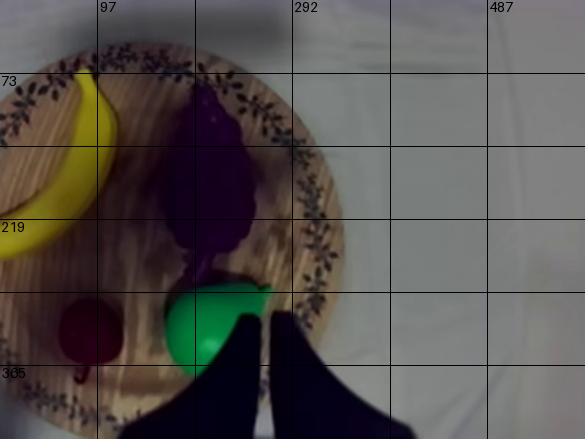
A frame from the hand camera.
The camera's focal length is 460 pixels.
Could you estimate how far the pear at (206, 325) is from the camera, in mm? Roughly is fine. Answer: roughly 282 mm
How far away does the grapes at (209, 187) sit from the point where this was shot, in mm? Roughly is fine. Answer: roughly 285 mm
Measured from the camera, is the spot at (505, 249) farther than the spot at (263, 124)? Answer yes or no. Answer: yes
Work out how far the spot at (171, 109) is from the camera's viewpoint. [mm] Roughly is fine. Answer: roughly 311 mm
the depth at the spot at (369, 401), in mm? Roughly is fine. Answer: roughly 396 mm
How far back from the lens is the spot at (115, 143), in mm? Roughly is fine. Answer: roughly 288 mm
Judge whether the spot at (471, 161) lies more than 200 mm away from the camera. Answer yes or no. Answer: yes
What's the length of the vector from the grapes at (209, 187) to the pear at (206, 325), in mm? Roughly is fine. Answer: roughly 88 mm
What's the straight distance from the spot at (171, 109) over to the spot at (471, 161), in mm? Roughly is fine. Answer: roughly 277 mm
